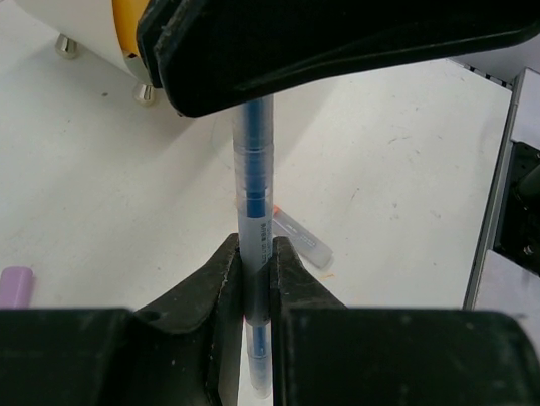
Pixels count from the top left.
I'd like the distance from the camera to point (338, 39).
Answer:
Approx. 7.5 centimetres.
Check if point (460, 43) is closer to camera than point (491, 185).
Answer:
Yep.
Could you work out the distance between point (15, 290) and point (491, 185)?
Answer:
Approx. 55.7 centimetres.
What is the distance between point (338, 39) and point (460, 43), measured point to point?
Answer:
Approx. 2.7 centimetres.
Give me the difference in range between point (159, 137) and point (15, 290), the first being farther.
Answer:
Approx. 13.0 centimetres.
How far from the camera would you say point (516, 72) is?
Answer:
Approx. 67.3 centimetres.
